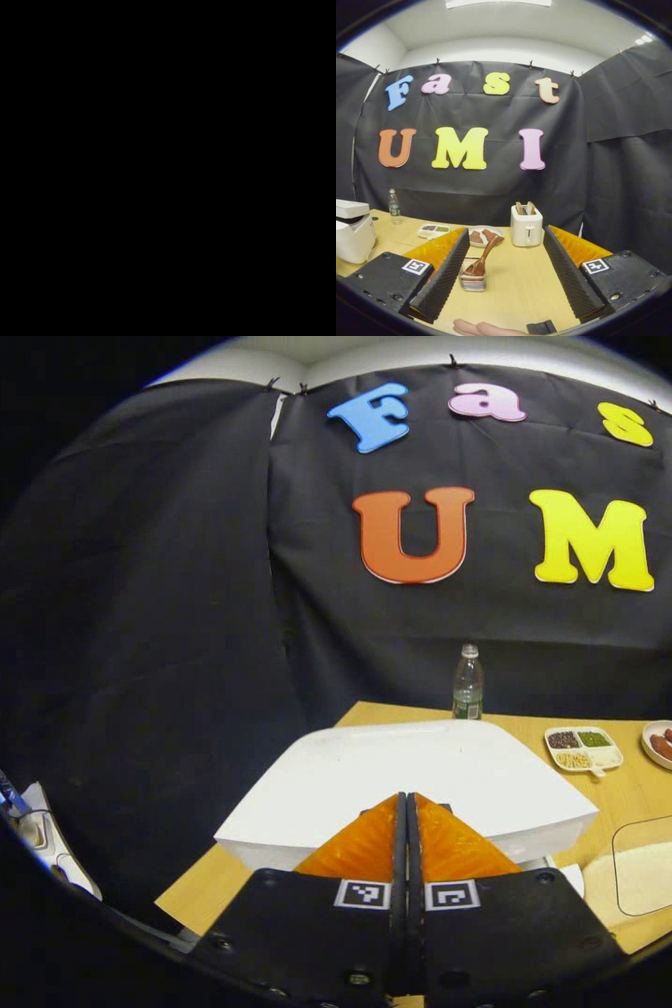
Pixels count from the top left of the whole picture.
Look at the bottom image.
I'm trying to figure out if the spot at pixel (429,459) or the spot at pixel (521,471) is closer to the camera. Which? -> the spot at pixel (521,471)
How far is the spot at pixel (199,762) from where the picture was taken? Use mm. -> about 708 millimetres
Find the distance between the spot at pixel (193,576) and the camera. Use mm. -> about 639 millimetres
need distance the spot at pixel (366,697) to the spot at pixel (619,678)
Use mm. -> about 711 millimetres
Please give distance of the spot at pixel (199,762) from the spot at pixel (429,459). Use mm. -> about 1061 millimetres
How far away does the spot at pixel (366,697) sit from the point where this was shot? Use mm. -> about 838 millimetres
I'm wondering how far the spot at pixel (521,471) is from the spot at pixel (184,742). Use mm. -> about 1126 millimetres
What's the distance from my viewpoint to the spot at pixel (619,678)? Use mm. -> about 503 millimetres
